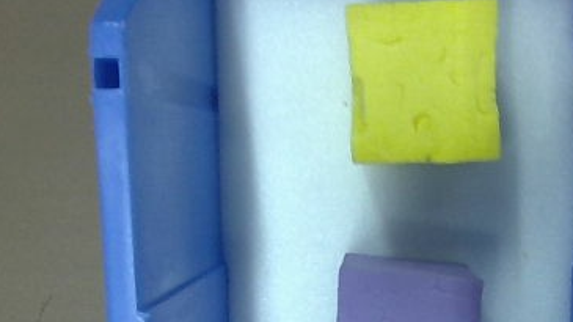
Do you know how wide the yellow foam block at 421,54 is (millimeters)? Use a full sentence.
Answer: The physical width of the yellow foam block at 421,54 comes out to 58 mm.
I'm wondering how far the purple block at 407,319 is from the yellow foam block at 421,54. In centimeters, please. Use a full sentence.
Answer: From the yellow foam block at 421,54 to the purple block at 407,319 it is 10.9 cm.
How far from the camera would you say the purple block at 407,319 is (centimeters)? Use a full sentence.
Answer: Along the camera's viewing axis, the purple block at 407,319 is 30.1 cm out.
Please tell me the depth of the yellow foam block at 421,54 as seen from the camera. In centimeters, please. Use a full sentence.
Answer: From the lens, the yellow foam block at 421,54 is about 29.5 cm away.
